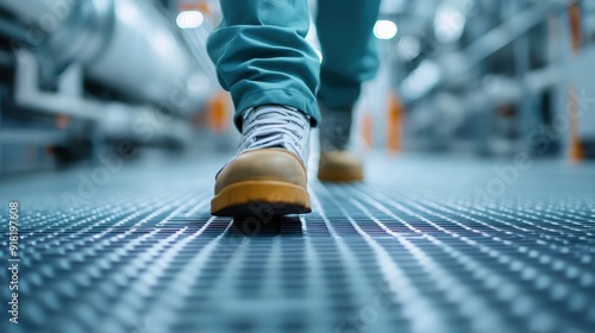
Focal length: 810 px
- Estimate how far from the lens the boot sole @ [261, 200] is. Use centimeters. Number only.
= 91
